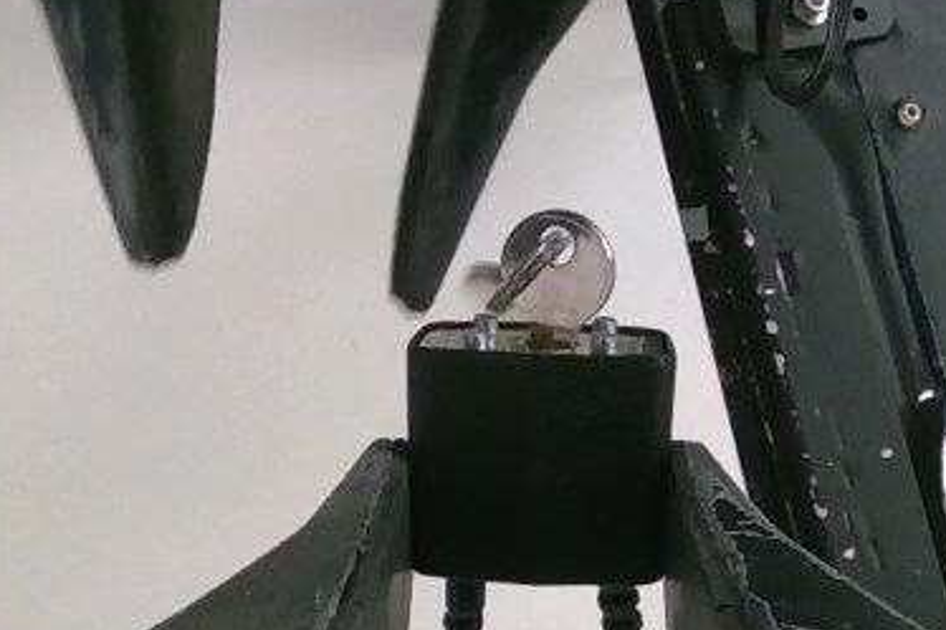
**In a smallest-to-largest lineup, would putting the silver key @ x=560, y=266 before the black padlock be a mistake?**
No.

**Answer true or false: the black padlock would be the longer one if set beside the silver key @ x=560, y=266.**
True.

